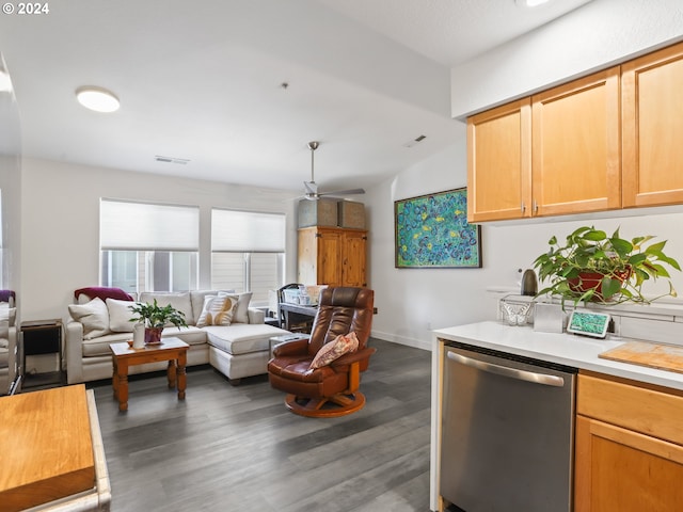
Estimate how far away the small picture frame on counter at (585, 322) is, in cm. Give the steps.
Edge pixels: (568, 320), (608, 327)
Actual size: about 20.5 cm
Size in the image = sqrt((608 - 568)^2 + (327 - 320)^2) = 41 px
Focal length: about 370 px
Distance = focal length * actual size / size in the image = 370 * 20.5 / 41 = 185.0 cm
